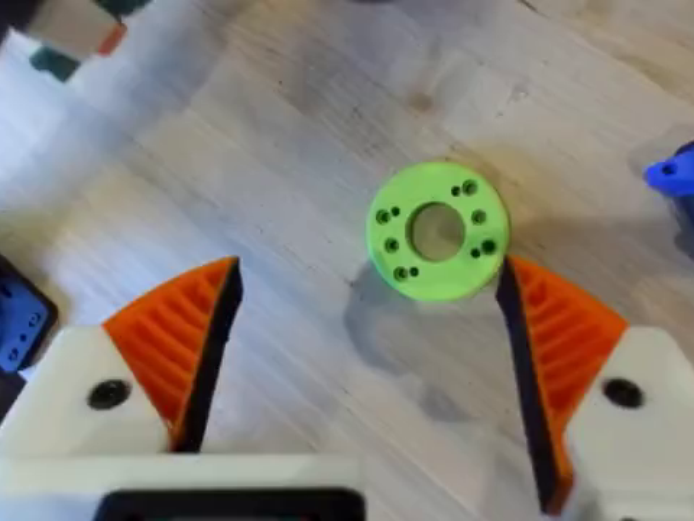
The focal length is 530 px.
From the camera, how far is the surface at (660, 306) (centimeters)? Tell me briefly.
About 31.5 centimeters from the camera.
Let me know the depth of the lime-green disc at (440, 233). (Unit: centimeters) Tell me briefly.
34.3 centimeters.
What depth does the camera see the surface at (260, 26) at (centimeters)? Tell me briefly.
It's about 37.5 centimeters away.
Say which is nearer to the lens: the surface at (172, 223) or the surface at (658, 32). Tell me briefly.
Pretty sure it's the surface at (658, 32).
